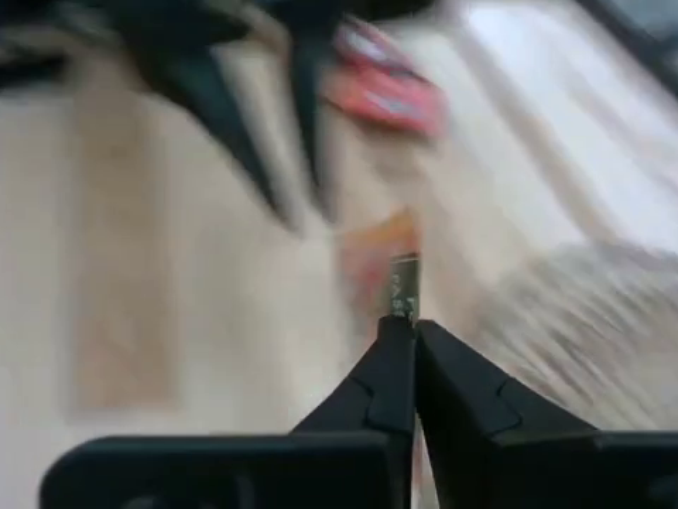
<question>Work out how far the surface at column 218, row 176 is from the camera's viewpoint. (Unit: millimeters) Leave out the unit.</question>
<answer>283</answer>
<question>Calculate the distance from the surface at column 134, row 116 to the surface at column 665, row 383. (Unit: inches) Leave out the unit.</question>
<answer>14.0</answer>
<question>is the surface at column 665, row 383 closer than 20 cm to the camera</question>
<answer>no</answer>
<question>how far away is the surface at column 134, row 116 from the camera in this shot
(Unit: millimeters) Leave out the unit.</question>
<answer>301</answer>
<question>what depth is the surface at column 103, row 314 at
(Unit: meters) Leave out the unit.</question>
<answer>0.221</answer>
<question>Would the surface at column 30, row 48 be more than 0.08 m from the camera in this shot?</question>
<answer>yes</answer>
